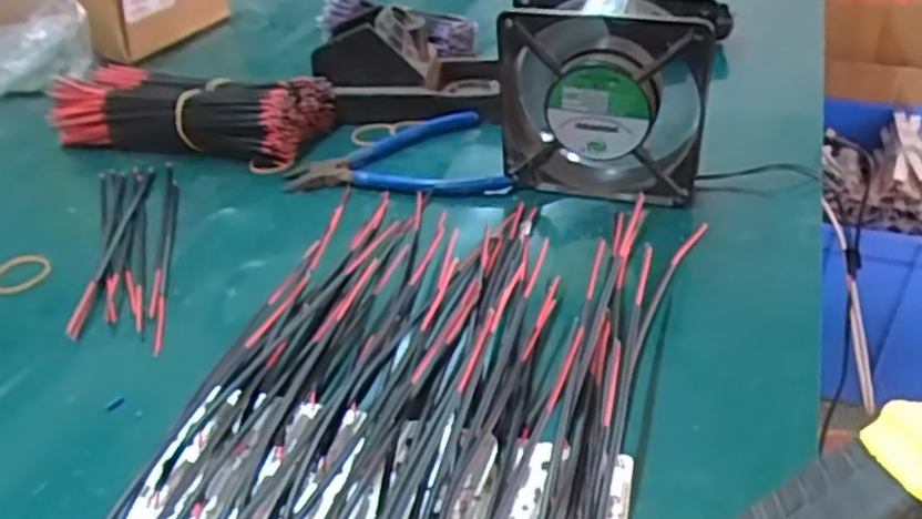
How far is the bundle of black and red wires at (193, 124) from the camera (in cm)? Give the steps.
Opposite edges: (50, 108), (334, 126)
True span ≈ 21.4 cm
Span in the image = √((334 − 50)² + (126 − 108)²) = 285 px
Focal length ≈ 790 px
Distance from the camera = focal length × true span ÷ span in the image = 790 × 21.4 ÷ 285 = 59.3 cm
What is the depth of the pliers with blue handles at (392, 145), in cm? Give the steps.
Opposite edges: (288, 177), (510, 177)
True span ≈ 15.3 cm
Span in the image = 510 − 288 = 222 px
Distance from the camera = focal length × true span ÷ span in the image = 790 × 15.3 ÷ 222 = 54.4 cm
